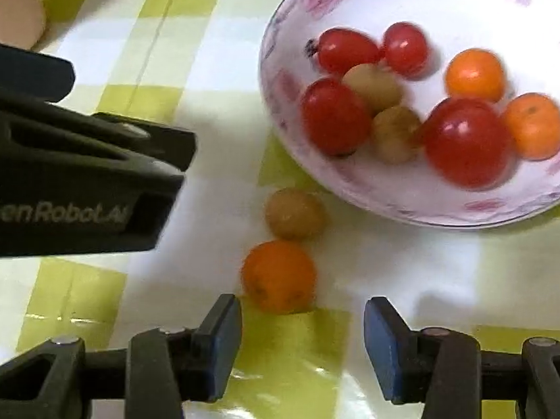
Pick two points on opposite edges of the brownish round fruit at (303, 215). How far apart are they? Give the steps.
Real size ≈ 2.9 cm
Endpoints: (263, 215), (326, 215)
Size in pixels = 326 − 263 = 63 px
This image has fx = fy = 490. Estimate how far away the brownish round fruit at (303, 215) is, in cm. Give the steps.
Distance from the camera = focal length × real size ÷ size in pixels = 490 × 2.9 ÷ 63 = 22.6 cm
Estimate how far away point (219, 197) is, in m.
0.252
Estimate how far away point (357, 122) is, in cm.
21.8
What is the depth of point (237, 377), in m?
0.213
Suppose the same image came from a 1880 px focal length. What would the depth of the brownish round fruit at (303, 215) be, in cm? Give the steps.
Distance from the camera = focal length × real size ÷ size in pixels = 1880 × 2.9 ÷ 63 = 86.5 cm
